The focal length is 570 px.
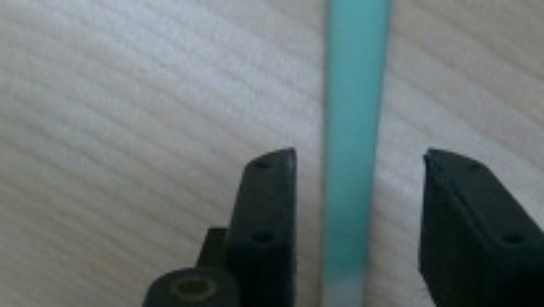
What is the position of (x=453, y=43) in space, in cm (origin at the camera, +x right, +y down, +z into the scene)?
(4.4, -2.7, 13.7)

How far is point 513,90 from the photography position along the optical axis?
0.14 m

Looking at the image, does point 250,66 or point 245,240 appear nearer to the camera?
point 245,240

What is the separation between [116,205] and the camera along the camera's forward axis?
132 millimetres

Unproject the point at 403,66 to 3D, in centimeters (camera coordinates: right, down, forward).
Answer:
(3.2, -2.1, 13.6)

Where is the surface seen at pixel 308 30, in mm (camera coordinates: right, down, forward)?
(9, -29, 136)

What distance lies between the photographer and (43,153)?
13.3 centimetres

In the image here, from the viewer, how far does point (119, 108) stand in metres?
0.13

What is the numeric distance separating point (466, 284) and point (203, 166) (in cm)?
7.1

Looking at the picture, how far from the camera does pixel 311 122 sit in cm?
13.5

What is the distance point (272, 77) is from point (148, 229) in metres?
0.04

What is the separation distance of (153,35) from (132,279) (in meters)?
0.06

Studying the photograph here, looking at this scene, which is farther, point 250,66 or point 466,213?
point 250,66

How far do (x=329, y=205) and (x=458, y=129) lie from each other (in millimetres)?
37

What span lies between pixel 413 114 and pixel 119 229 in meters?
0.07

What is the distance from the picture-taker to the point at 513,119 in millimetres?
136

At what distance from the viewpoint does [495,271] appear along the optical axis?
7.1 centimetres

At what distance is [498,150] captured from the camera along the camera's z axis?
0.444 ft

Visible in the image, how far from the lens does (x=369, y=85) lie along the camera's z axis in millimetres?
132

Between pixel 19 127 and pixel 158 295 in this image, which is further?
pixel 19 127
